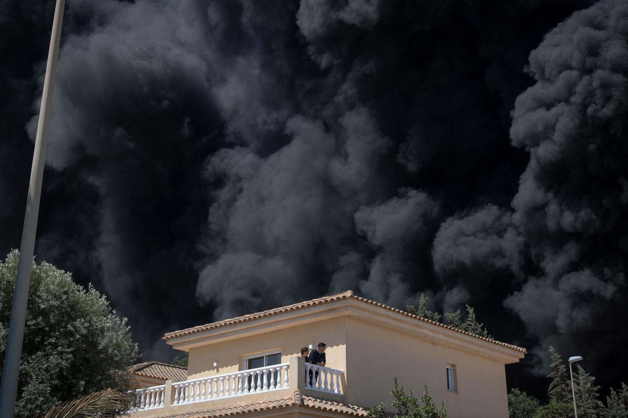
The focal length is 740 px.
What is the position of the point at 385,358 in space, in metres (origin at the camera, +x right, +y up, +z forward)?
(1.86, -3.92, 19.39)

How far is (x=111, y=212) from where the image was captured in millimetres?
51953

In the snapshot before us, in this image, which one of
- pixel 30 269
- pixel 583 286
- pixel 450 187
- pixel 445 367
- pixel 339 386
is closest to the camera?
pixel 30 269

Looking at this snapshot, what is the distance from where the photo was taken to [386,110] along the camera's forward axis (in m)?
51.1

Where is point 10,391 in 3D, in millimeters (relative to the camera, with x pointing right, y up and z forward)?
(-2601, -1569, 6452)

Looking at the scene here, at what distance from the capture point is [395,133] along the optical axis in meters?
51.4

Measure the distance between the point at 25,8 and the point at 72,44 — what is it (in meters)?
4.91

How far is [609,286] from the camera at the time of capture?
39.2 m

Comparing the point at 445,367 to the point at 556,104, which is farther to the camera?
the point at 556,104

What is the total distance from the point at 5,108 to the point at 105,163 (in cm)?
746

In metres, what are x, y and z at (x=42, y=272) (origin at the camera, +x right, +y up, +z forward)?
(-4.83, -1.13, 13.32)

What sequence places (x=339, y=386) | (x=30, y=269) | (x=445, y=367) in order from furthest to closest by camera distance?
(x=445, y=367), (x=339, y=386), (x=30, y=269)

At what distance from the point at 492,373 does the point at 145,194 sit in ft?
116

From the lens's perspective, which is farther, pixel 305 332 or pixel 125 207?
pixel 125 207

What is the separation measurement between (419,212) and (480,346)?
26.2 m

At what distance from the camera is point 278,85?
57.0 meters

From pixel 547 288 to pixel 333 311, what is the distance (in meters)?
26.4

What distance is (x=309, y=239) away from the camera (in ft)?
177

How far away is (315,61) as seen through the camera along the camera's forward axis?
54.4m

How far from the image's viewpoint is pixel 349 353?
1833cm

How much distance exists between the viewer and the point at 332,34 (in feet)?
167

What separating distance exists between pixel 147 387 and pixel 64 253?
106ft

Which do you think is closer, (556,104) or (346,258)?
(556,104)
